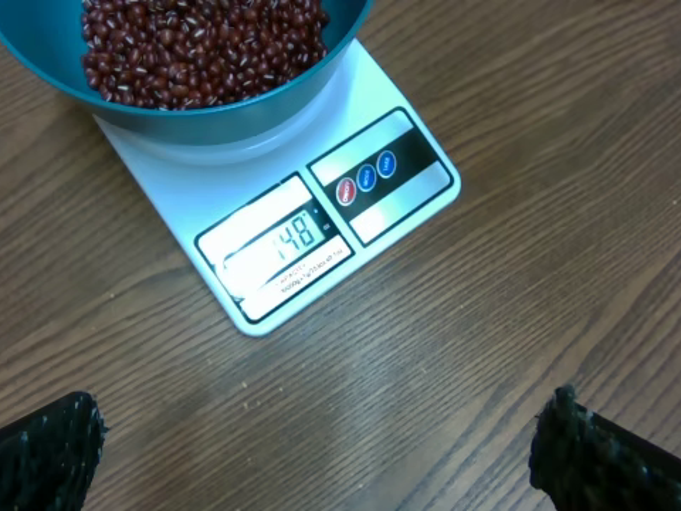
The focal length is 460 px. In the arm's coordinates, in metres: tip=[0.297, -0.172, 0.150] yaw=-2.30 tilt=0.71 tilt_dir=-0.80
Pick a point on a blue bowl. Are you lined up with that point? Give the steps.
Blue bowl: pixel (36, 26)
Going straight down, the gripper lands at: (305, 393)
Gap right in the image ≈ -0.126 m
Gap up in the image ≈ 0.159 m
Image right, in the arm's axes = (cos(yaw), sin(yaw)) = (cos(-2.30), sin(-2.30)) = (-0.666, -0.746)
Image up, in the arm's axes = (-sin(yaw), cos(yaw)) = (0.746, -0.666)
Move = gap right × image right + gap up × image up = -0.126 × (-0.666, -0.746) + 0.159 × (0.746, -0.666) = (0.203, -0.012) m
Goal = tip + move = (0.297, -0.172) + (0.203, -0.012) = (0.500, -0.184) m
Distance to move = √(0.203² + (-0.012)²) = 0.203 m
Lined up (within 0.02 m)? 0.203 ≥ 0.02, so no
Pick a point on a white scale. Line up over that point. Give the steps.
White scale: pixel (288, 203)
Going straight down, the gripper lands at: (305, 393)
Gap right in the image ≈ -0.011 m
Gap up in the image ≈ 0.098 m
Image right, in the arm's axes = (cos(yaw), sin(yaw)) = (cos(-2.30), sin(-2.30)) = (-0.666, -0.746)
Image up, in the arm's axes = (-sin(yaw), cos(yaw)) = (0.746, -0.666)
Move = gap right × image right + gap up × image up = -0.011 × (-0.666, -0.746) + 0.098 × (0.746, -0.666) = (0.080, -0.057) m
Goal = tip + move = (0.297, -0.172) + (0.080, -0.057) = (0.377, -0.229) m
Distance to move = √(0.080² + (-0.057)²) = 0.098 m
Already lined up (within 0.02 m)? 0.098 ≥ 0.02, so no
